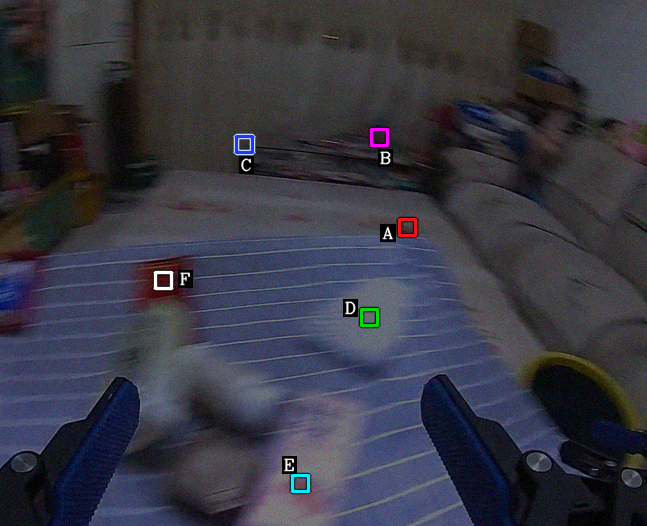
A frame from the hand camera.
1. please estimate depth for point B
About 2.75 meters.
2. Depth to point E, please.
About 0.21 meters.
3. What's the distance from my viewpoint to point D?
About 0.40 meters.
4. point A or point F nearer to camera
Point F.
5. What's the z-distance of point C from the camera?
About 2.77 meters.
